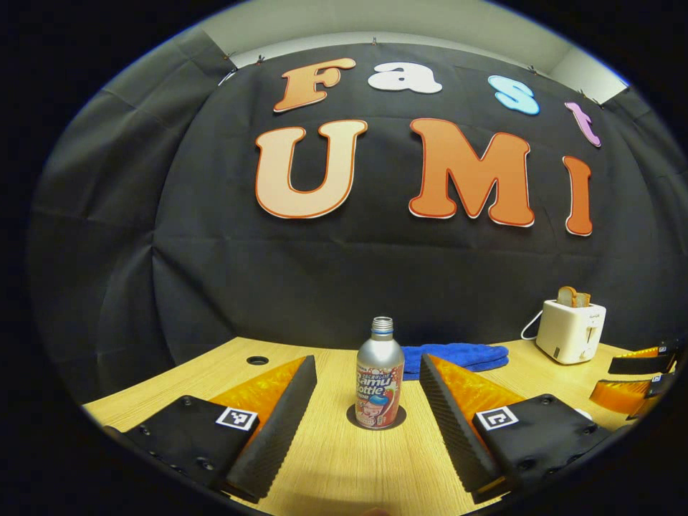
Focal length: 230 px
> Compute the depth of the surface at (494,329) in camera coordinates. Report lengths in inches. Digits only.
19.6
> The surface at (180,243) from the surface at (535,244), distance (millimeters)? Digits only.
991
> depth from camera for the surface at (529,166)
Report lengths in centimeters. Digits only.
42.9
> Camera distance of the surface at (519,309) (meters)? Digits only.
0.484
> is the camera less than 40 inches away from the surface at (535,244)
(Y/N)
Y
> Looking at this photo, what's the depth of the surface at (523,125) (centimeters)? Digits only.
42.2
